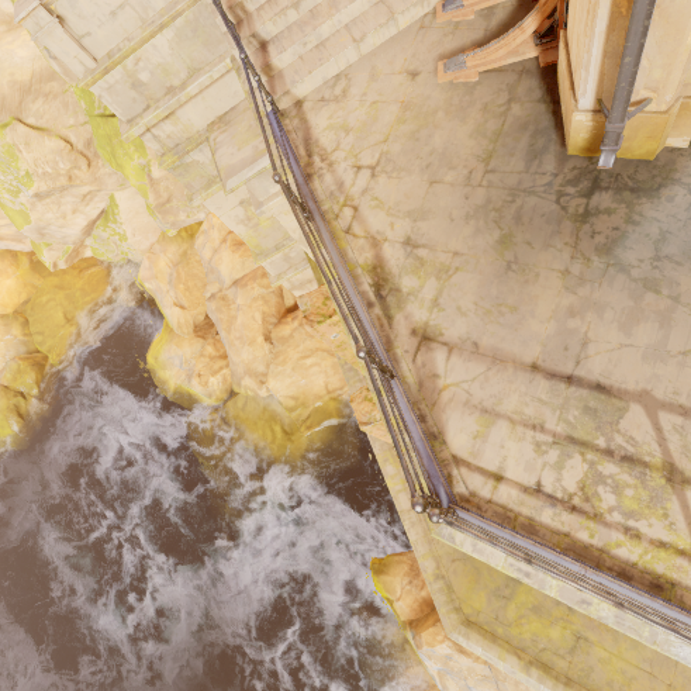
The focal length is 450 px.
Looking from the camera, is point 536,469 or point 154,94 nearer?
point 536,469

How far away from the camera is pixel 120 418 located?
17.3 metres

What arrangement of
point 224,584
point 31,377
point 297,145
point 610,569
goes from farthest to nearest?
point 31,377
point 224,584
point 297,145
point 610,569

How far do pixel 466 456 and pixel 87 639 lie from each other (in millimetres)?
17019

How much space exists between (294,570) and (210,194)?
10.7 m

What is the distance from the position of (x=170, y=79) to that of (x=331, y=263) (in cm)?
507

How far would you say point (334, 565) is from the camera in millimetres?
13013

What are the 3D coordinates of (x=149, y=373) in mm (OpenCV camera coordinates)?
(-7902, 1108, 17473)

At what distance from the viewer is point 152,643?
1409cm

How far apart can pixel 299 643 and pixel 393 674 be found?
2868 millimetres

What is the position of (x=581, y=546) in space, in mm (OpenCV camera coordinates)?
(1825, 1565, 3775)

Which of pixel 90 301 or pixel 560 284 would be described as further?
pixel 90 301

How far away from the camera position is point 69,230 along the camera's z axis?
16.3 meters

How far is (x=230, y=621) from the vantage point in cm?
1350

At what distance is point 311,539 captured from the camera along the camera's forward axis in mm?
13434

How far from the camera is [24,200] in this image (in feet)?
46.8

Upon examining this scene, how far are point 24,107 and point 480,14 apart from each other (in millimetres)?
13052

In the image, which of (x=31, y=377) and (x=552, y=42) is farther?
(x=31, y=377)

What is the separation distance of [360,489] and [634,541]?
10.2 metres

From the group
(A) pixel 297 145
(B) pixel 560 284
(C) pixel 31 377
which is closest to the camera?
(B) pixel 560 284

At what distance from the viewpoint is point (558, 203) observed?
469 centimetres

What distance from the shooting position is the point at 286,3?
20.4 ft

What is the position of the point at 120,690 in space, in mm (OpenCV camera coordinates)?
(-7138, 10828, 13986)
